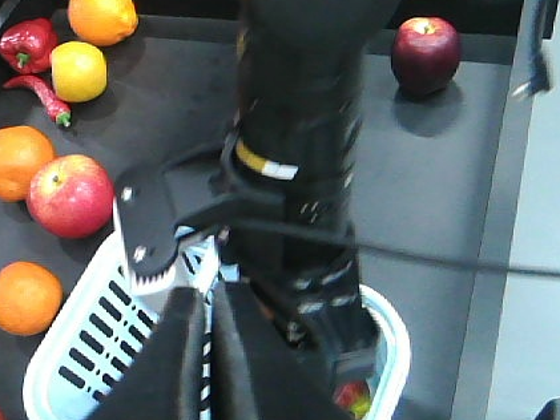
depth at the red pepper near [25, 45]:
93.6 centimeters
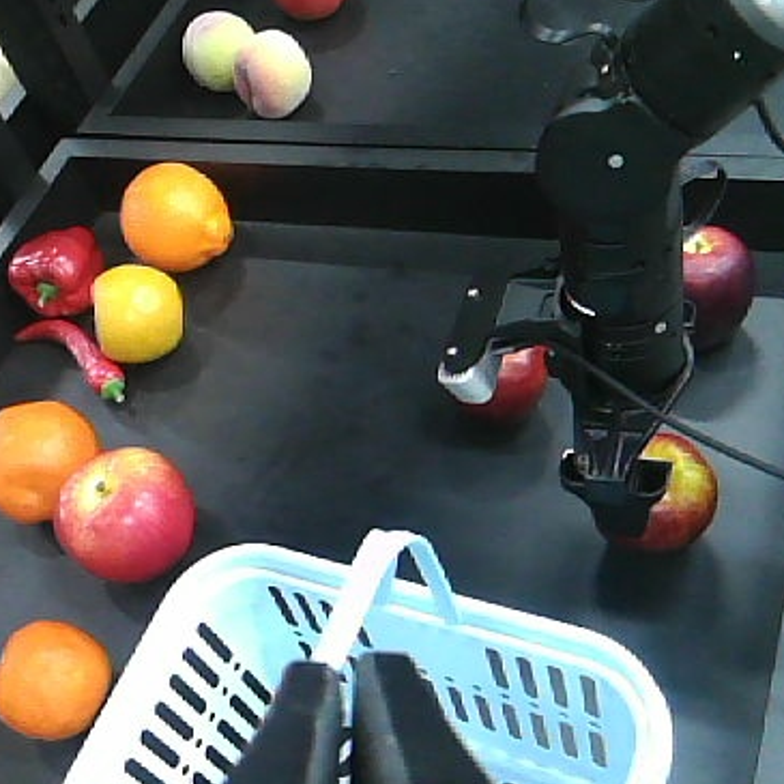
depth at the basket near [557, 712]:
56.3 centimeters
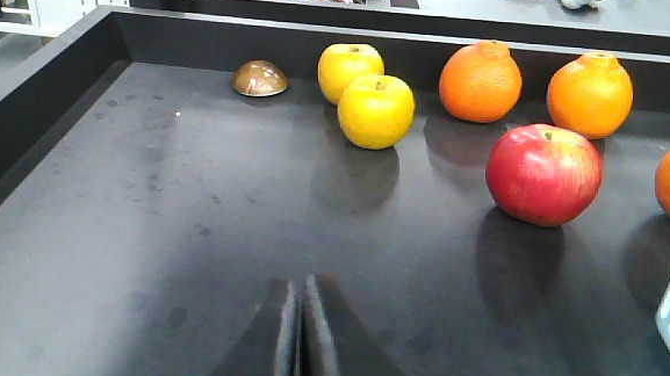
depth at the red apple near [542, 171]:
49.9 centimeters
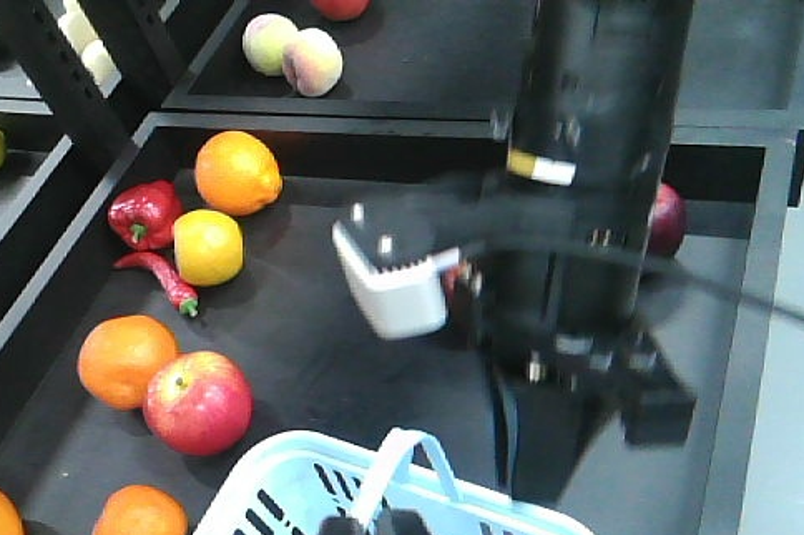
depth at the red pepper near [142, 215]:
93.4 centimeters
